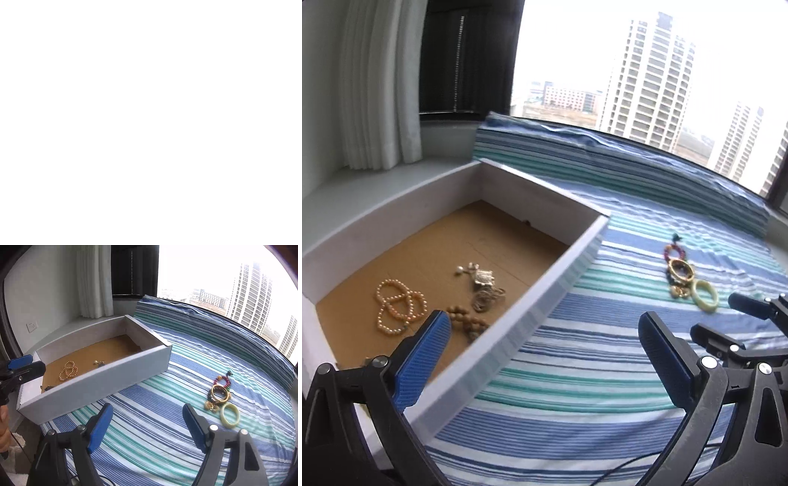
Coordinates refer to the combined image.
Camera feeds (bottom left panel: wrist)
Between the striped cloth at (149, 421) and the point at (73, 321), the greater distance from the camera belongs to the point at (73, 321).
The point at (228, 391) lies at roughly 314 mm from the camera.
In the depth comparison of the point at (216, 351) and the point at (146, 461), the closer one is the point at (146, 461).
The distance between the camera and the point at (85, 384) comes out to 231 mm.
